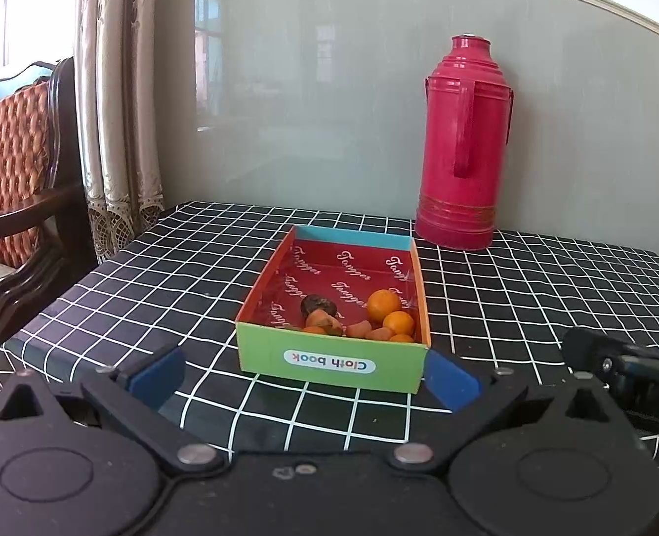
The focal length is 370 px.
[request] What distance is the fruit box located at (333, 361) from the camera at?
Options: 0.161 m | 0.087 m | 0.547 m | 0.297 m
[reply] 0.297 m
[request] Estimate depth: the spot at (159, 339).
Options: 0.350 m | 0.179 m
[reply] 0.350 m
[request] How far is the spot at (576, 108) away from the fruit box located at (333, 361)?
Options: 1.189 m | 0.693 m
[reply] 0.693 m
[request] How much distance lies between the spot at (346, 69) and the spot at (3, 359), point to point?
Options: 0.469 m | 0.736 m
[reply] 0.736 m
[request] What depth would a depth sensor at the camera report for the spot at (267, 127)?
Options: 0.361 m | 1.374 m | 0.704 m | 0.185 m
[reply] 0.704 m
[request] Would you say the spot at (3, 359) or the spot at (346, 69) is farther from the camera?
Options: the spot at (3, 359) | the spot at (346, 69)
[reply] the spot at (346, 69)
